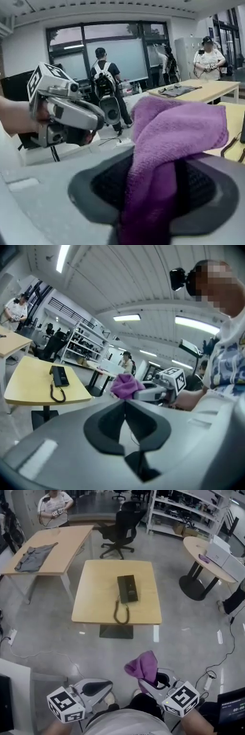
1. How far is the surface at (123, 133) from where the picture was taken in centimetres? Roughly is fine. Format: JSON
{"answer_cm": 222}
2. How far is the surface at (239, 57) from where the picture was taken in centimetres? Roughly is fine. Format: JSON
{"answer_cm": 369}
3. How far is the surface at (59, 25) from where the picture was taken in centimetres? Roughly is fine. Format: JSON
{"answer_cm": 228}
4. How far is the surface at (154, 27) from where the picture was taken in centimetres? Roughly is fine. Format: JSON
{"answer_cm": 277}
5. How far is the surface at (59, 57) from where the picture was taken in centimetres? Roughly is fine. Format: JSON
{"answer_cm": 262}
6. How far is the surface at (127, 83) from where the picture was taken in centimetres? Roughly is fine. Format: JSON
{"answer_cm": 302}
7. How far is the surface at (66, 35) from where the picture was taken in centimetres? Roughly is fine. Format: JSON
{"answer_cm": 245}
